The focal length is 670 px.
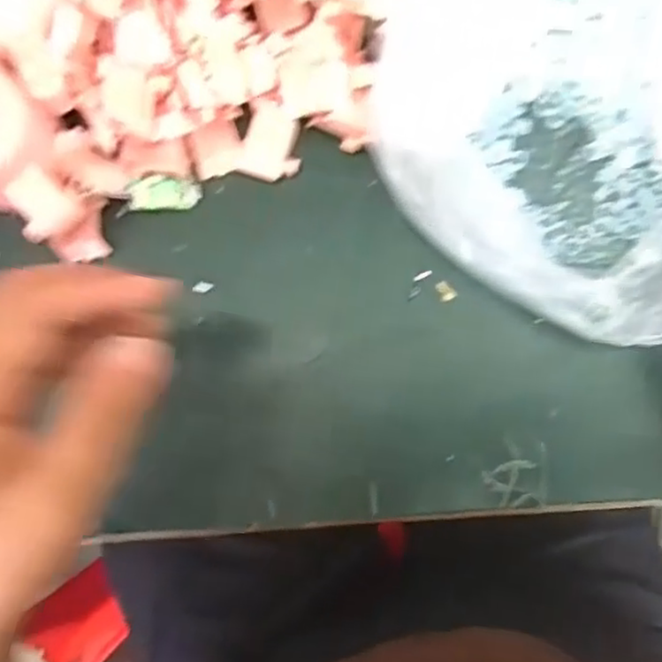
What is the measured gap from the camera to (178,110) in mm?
346

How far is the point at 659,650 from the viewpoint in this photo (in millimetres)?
397

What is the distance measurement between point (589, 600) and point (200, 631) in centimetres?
25.9

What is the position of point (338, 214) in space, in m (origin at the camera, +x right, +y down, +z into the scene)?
(0.007, -0.057, 0.361)

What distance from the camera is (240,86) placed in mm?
347

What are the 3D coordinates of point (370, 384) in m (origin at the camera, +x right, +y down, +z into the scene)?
(0.023, 0.031, 0.358)

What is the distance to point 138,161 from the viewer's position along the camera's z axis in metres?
0.365

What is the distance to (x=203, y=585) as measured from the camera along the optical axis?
436 millimetres

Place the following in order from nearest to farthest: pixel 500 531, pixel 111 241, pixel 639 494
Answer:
pixel 639 494, pixel 111 241, pixel 500 531

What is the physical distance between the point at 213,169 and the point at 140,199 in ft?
0.130

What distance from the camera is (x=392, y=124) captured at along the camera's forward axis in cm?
33.1

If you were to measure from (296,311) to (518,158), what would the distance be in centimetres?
13.8

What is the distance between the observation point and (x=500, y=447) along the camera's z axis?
339 millimetres

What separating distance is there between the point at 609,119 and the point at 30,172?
0.277m

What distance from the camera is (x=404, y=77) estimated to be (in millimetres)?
330

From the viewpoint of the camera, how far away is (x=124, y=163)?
0.362 metres

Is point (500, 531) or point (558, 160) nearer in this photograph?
point (558, 160)

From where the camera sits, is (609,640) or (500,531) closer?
(609,640)

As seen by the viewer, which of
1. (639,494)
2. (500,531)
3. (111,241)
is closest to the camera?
(639,494)

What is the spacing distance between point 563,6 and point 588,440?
0.217 meters

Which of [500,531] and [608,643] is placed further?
[500,531]

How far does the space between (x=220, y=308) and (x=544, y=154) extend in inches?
7.33

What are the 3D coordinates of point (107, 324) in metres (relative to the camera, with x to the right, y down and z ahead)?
(-0.077, 0.000, 0.251)
